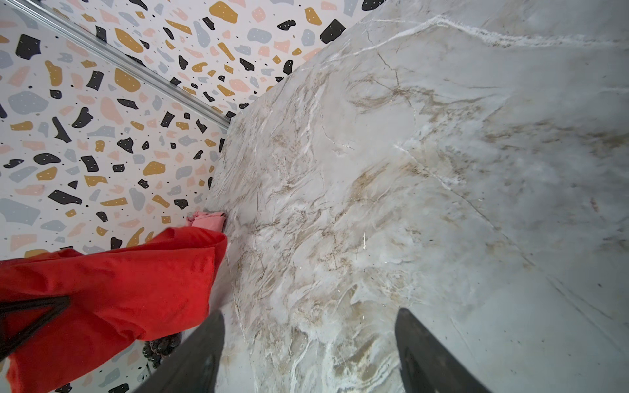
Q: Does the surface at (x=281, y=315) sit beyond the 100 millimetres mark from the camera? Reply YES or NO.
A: YES
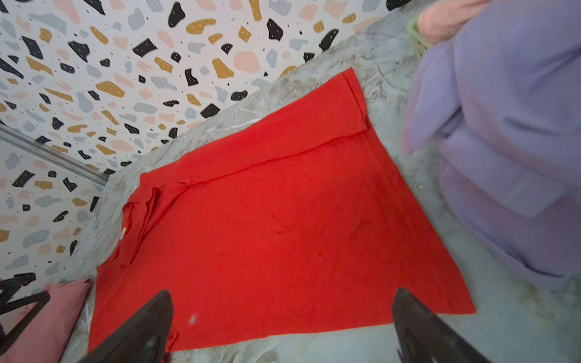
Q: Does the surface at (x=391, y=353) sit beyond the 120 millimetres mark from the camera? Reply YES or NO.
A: YES
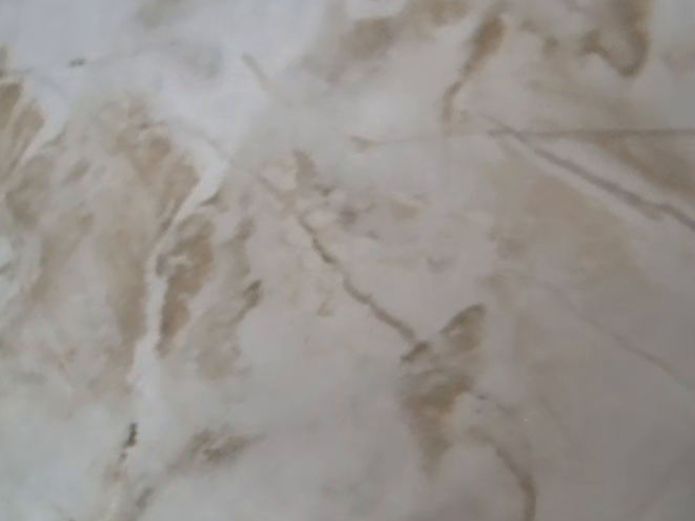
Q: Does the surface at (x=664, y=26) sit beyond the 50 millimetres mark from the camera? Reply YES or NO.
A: YES
